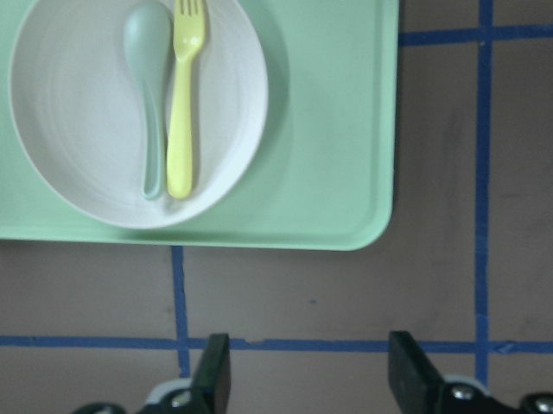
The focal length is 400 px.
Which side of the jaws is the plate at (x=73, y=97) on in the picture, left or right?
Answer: Left
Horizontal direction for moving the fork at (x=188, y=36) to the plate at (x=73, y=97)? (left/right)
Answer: Left
